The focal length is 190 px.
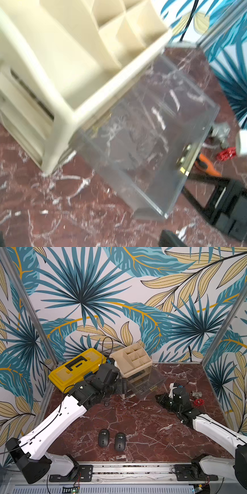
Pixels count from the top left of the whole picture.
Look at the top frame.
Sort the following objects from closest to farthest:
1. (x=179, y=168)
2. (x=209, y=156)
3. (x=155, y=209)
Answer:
(x=155, y=209), (x=179, y=168), (x=209, y=156)

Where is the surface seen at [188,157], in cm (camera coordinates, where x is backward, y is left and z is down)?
(-27.5, -8.0, 4.3)

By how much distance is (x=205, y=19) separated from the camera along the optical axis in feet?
2.443

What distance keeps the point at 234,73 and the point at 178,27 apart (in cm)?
24.5

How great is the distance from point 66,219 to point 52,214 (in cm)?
3.0

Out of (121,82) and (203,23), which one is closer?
(121,82)

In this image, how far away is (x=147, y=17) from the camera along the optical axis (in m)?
0.289

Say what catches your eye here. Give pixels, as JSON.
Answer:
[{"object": "clear drawer", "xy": [148, 138]}]

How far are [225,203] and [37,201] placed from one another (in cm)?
30.8

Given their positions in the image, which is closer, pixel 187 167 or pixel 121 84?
pixel 121 84

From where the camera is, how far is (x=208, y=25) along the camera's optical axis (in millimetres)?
778

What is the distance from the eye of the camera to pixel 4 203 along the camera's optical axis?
31.8 cm

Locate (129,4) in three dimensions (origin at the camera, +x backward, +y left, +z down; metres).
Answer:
(-0.279, -0.005, -0.154)

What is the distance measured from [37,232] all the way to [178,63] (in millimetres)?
644

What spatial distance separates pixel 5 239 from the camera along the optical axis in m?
0.298

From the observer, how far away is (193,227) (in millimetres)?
488

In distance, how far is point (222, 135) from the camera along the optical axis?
1.982 feet

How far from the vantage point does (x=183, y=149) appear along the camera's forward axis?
29.4 cm
